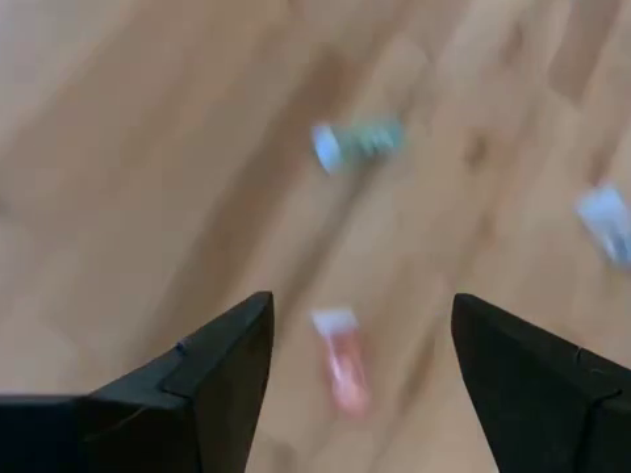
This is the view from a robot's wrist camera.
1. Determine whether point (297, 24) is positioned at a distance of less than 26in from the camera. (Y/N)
Y
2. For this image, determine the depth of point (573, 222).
Along the camera's viewing axis, point (573, 222) is 13.5in out.
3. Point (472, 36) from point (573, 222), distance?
The actual distance between point (472, 36) and point (573, 222) is close to 7.2in.
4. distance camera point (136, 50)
From the lens, point (136, 50) is about 12.2in away.
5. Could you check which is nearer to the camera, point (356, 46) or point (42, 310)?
Of the two, point (356, 46) and point (42, 310), the one nearest the camera is point (42, 310).
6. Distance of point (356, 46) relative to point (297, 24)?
Point (297, 24) and point (356, 46) are 2.0in apart.
